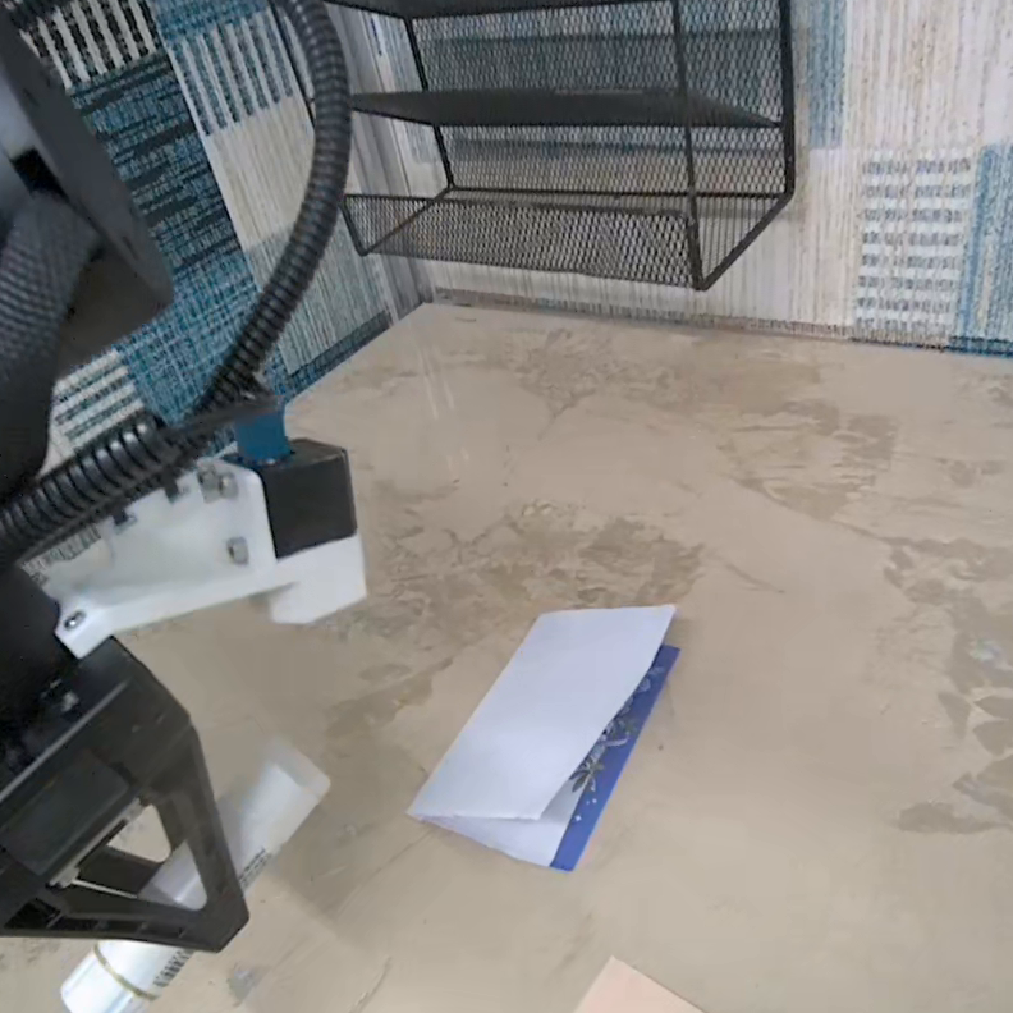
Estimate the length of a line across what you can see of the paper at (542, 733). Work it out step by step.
True size ≈ 12.6 cm
Edge pixels: (478, 842), (616, 608)
Apparent size = √((616 − 478)² + (842 − 608)²) = 272 px
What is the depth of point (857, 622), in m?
0.410
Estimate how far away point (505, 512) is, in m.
0.544
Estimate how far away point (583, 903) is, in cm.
34.1
